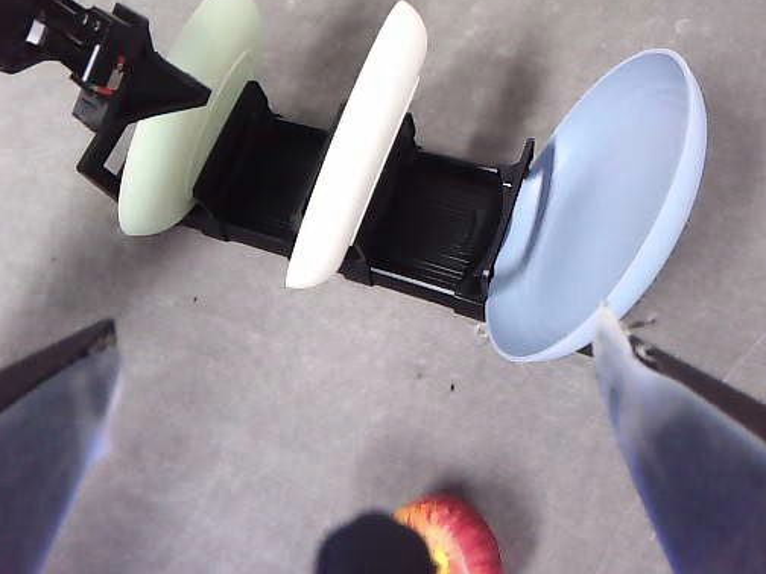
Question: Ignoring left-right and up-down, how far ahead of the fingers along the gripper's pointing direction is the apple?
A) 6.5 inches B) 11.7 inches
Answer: A

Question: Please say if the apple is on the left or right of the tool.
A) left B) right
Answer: B

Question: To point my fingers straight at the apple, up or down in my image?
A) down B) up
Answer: A

